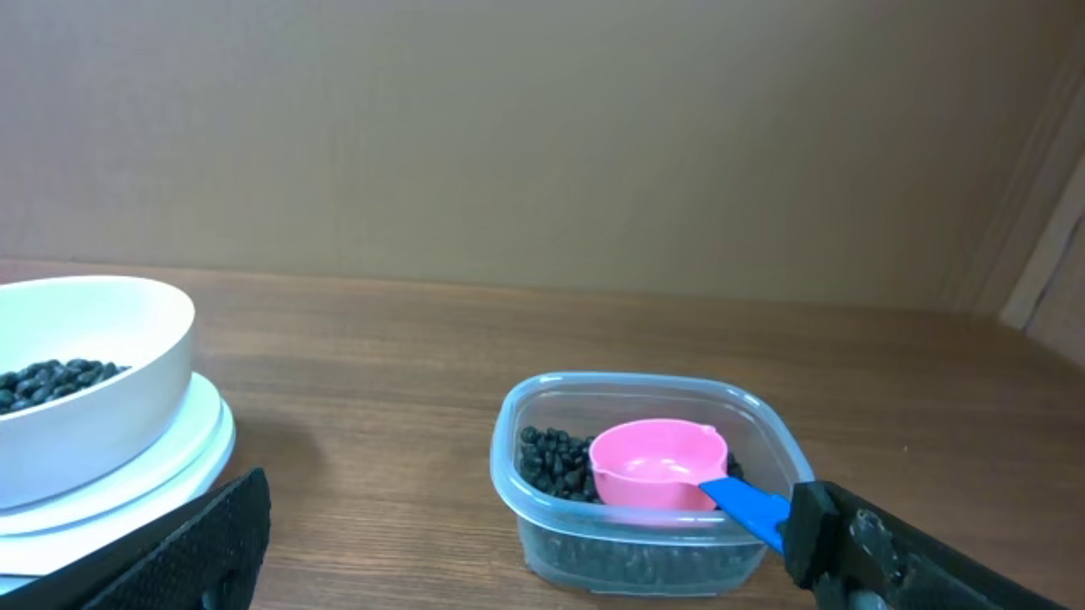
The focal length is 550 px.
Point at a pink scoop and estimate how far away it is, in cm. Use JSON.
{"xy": [656, 456], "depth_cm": 32.2}
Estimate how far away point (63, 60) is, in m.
0.541
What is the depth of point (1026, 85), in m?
0.537
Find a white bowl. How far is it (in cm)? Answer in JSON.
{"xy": [95, 319], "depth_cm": 36.1}
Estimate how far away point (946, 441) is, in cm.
42.1
